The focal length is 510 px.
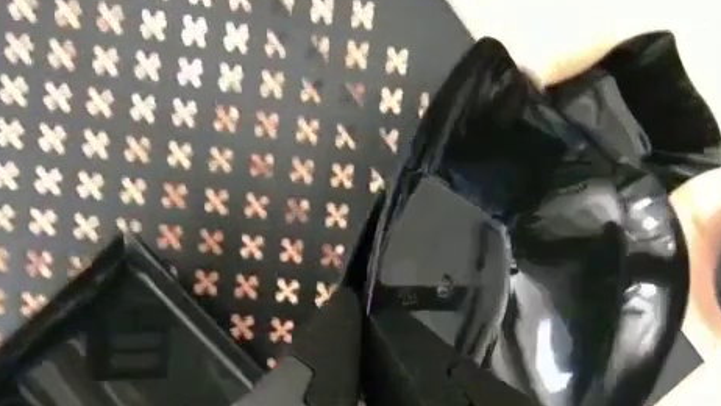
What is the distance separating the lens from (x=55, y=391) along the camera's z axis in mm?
122

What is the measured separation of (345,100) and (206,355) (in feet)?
0.26

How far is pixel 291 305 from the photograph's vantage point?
14.0 cm

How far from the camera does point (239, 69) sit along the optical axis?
13.9cm

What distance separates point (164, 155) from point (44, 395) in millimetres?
70

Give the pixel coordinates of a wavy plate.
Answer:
(551,241)

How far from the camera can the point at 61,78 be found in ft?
0.43

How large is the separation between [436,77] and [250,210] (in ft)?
0.21

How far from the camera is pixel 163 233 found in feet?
0.44

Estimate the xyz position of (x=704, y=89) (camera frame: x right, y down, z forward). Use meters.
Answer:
(0.215, -0.070, 0.337)

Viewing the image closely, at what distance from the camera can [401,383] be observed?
0.07 m

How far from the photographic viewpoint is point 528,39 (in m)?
0.32

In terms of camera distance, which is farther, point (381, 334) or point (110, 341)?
point (110, 341)

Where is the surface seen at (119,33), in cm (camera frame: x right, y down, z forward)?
(-6.5, -4.6, 13.3)

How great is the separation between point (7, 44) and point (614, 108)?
316 mm

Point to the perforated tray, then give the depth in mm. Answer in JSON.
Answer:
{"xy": [52, 147], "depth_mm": 129}

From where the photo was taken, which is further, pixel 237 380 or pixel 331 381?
pixel 237 380

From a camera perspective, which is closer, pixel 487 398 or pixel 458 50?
pixel 487 398

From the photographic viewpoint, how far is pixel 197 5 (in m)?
0.14
